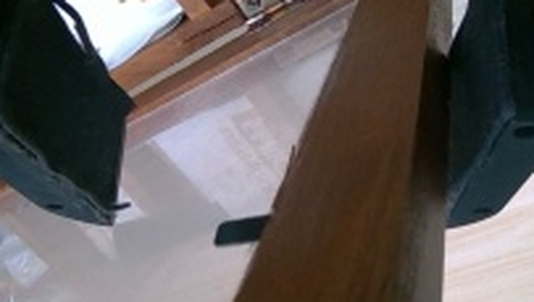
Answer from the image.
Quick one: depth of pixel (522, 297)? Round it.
~26 cm
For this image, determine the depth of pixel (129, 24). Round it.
~19 cm
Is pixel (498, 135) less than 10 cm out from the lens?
yes
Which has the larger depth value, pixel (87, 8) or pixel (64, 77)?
pixel (87, 8)
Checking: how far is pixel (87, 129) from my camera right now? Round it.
~9 cm
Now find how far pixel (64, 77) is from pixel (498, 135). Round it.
~6 cm
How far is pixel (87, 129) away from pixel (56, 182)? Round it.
~1 cm
